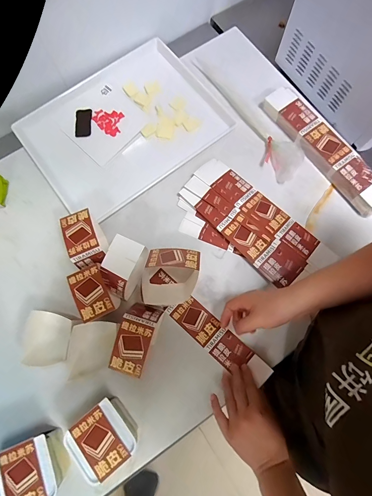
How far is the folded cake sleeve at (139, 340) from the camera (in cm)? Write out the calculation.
Endpoints: (146, 305), (122, 373)
Real span ≈ 13.4 cm
Span in pixels = sqrt((146 - 122)^2 + (373 - 305)^2) = 72 px
Focal length ≈ 280 px
Depth = focal length * real span / span in pixels = 280 * 13.4 / 72 = 52.1 cm
